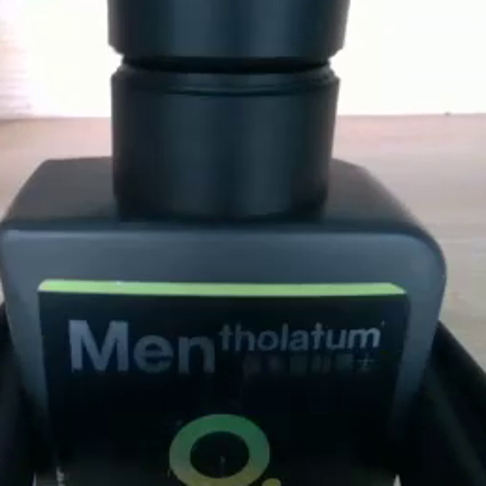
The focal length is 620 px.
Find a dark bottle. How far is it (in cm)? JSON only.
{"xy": [221, 268], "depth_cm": 8.0}
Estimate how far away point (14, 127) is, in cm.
42.1
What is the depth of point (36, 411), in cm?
9.1
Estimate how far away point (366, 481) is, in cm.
9.6
